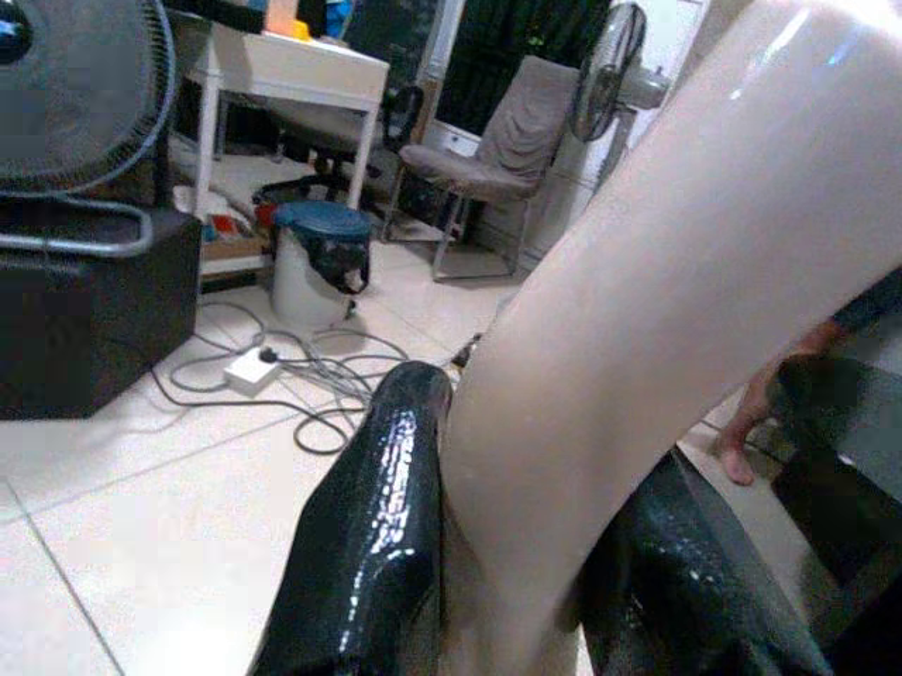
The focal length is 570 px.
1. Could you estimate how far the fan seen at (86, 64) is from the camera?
80.6 centimetres
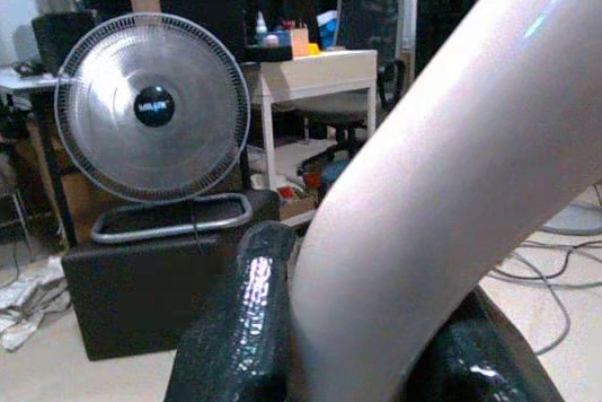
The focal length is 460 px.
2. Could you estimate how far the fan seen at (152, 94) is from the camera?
99.2 centimetres
